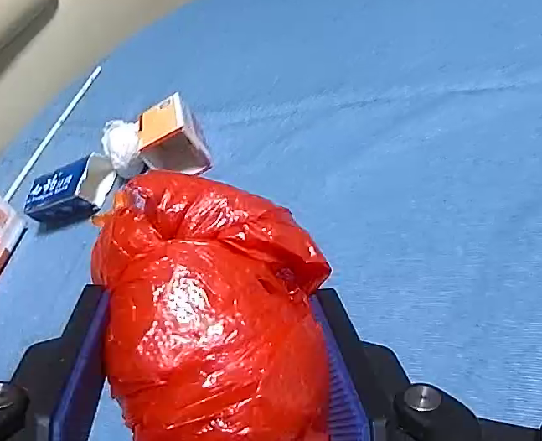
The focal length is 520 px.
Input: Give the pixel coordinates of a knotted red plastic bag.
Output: (x=213, y=325)
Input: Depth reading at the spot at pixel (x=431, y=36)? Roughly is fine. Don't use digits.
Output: Forty-four centimetres
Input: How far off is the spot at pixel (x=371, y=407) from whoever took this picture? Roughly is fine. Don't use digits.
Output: Eight centimetres
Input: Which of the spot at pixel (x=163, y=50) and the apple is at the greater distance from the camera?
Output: Not in view
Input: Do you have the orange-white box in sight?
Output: Yes
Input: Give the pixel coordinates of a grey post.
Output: Not visible
